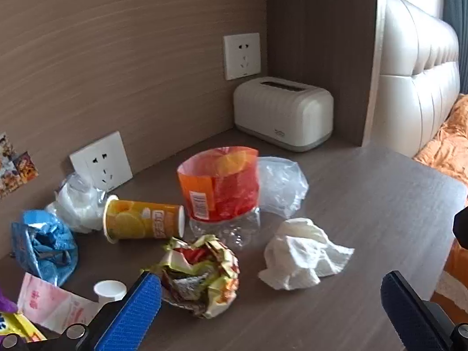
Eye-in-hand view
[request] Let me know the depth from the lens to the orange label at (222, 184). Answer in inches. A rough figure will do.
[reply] Approximately 9 in.
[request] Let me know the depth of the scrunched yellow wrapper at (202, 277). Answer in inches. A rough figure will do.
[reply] Approximately 8 in.
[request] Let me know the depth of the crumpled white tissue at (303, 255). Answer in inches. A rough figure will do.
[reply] Approximately 9 in.
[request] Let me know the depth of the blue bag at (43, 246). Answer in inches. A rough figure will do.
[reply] Approximately 8 in.
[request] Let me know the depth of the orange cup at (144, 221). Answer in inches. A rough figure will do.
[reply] Approximately 11 in.
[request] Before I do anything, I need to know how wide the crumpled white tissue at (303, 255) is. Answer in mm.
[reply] 67 mm or so.
